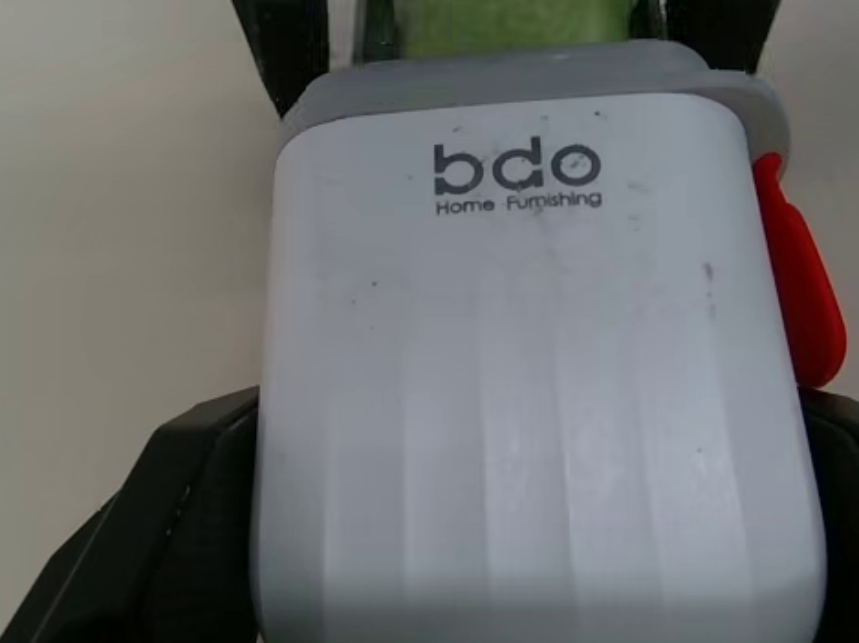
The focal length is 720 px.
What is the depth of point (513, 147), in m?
0.082
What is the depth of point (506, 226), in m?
0.078
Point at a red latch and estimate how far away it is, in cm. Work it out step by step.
Position in the image: (799, 283)
Opposite edges: (778, 156), (827, 383)
Apparent span = √((827 − 778)² + (383 − 156)²) = 232 px
True span ≈ 3.0 cm
Depth = focal length × true span / apparent span = 720 × 3.0 / 232 = 9.3 cm
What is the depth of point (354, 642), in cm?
6.5
